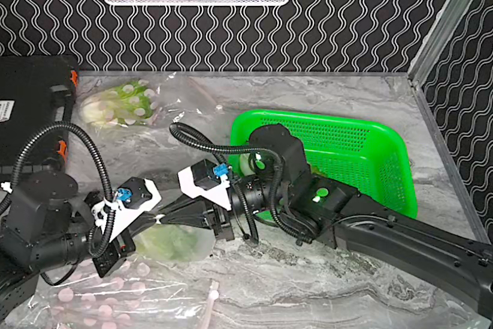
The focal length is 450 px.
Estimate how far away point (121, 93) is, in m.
1.07
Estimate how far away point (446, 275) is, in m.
0.47
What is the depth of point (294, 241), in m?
0.93
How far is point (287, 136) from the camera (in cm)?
59.7
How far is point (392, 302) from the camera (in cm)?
85.0
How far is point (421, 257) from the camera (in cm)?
49.0
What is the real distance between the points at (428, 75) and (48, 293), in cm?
111.3
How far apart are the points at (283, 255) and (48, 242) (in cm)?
56.1
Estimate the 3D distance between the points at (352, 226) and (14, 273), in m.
0.39
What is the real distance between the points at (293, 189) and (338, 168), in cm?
49.0
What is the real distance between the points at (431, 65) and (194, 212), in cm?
92.3
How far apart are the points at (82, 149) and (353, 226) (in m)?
0.70
